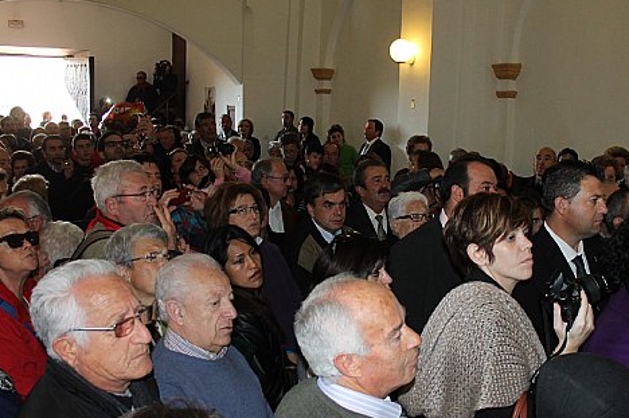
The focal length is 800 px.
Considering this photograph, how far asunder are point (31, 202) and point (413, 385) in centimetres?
269

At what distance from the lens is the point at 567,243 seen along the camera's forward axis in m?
3.47

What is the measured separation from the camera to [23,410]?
1.98m

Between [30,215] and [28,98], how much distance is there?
14904mm

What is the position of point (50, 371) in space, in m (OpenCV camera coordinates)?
(-0.66, 0.41, 2.04)

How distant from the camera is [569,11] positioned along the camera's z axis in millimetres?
8726

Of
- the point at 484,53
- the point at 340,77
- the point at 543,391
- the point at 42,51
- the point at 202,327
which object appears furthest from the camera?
the point at 42,51

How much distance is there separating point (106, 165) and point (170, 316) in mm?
1745

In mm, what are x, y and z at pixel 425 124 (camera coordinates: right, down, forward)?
(1310, -1000, 9391)

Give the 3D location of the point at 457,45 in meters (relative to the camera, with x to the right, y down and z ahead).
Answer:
(1.68, -1.93, 9.33)

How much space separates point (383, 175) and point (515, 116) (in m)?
4.63

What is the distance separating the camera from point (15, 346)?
287 centimetres

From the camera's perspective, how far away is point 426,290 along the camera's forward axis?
10.4 ft

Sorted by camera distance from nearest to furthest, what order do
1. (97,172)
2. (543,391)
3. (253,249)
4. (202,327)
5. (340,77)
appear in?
(543,391)
(202,327)
(253,249)
(97,172)
(340,77)

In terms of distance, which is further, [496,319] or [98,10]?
[98,10]

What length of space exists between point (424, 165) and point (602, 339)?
4506 millimetres

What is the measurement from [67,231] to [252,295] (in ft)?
3.95

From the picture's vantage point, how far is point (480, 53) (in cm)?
937

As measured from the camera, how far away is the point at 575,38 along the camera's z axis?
8699 mm

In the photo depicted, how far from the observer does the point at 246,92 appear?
12409 millimetres

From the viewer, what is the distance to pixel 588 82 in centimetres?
859

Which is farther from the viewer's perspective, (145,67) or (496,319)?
(145,67)

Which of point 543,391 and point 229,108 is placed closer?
point 543,391
